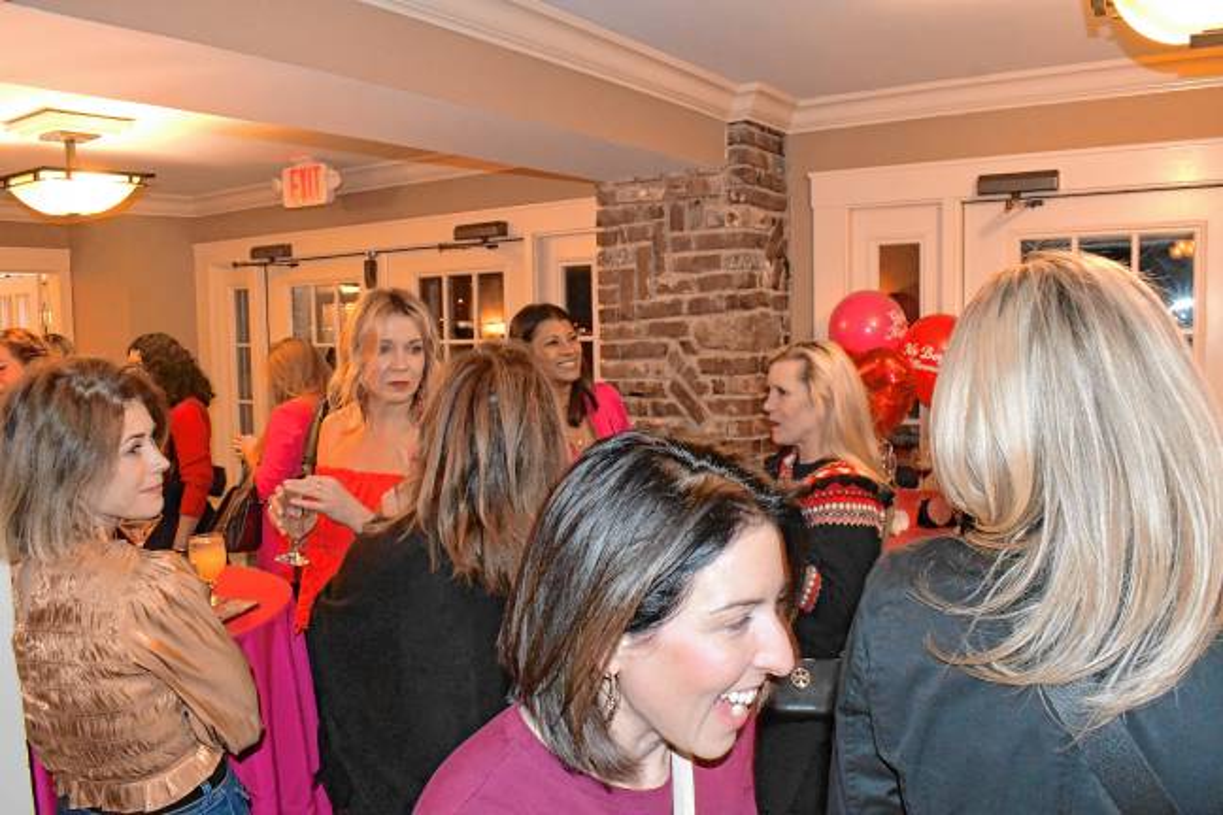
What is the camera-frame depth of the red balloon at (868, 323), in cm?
402.7
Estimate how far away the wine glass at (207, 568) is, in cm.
242.6
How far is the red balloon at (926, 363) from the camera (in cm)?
352.3
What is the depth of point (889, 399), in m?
3.811
